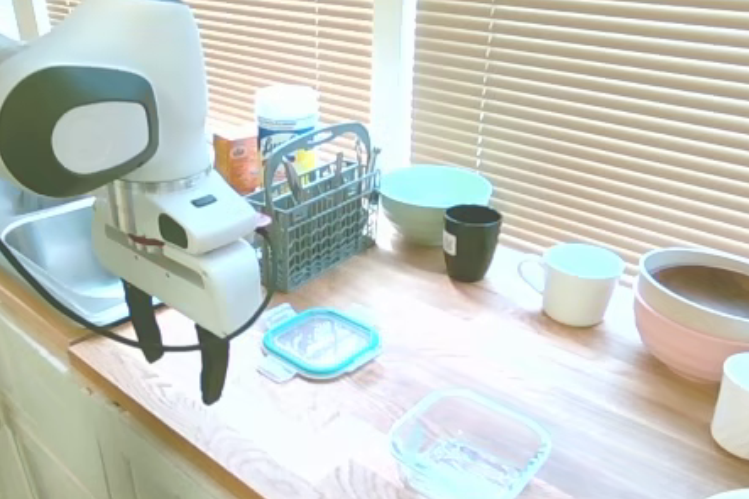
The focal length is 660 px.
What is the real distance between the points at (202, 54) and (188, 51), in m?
0.018
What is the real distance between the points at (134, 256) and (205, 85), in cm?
17.2
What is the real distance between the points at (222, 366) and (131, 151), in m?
0.231
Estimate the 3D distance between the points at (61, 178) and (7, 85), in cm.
6.2
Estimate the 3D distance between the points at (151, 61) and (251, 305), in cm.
19.6
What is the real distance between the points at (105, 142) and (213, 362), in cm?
23.2
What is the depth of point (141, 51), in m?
0.452
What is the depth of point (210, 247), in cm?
50.1
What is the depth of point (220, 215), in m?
0.512
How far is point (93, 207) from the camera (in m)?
0.607
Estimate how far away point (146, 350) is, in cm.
66.3
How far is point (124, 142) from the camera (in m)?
0.443
